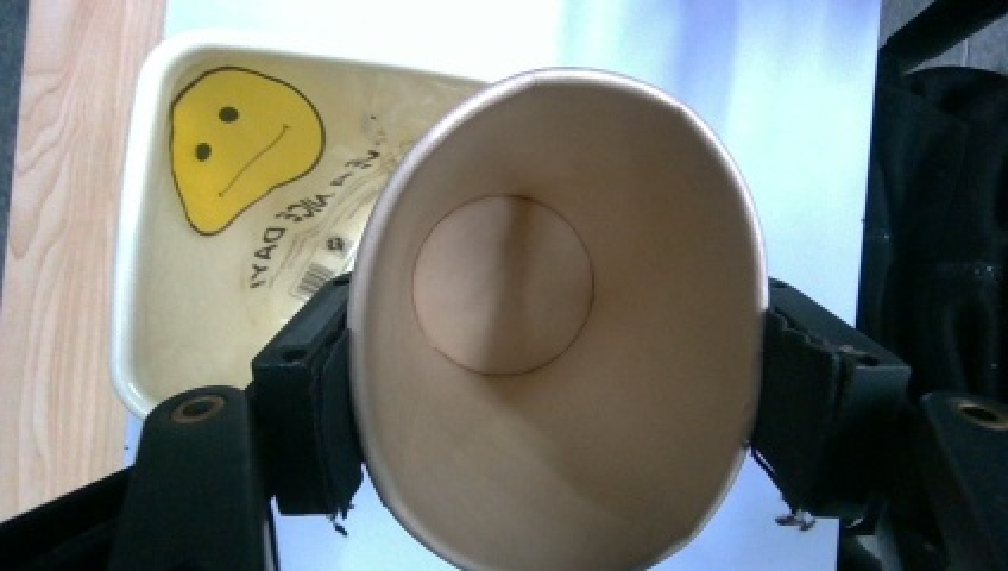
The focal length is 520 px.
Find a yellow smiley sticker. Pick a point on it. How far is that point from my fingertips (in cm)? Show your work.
Where the fingertips would meet: pixel (548, 320), depth ≈ 11.4 cm
Yellow smiley sticker: pixel (246, 124), depth ≈ 23.5 cm
Ahead = object depth - fingertip depth = 23.5 - 11.4 = 12.1 cm
Right of the fingertips ≈ -12.8 cm
Down from the fingertips ≈ -8.1 cm
Straight-line distance = √(ahead² + right² + down²) = √(12.1² + (-12.8)² + (-8.1)²) = 19.4 cm
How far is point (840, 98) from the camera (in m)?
0.384
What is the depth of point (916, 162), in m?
0.386
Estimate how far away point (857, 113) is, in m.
0.385
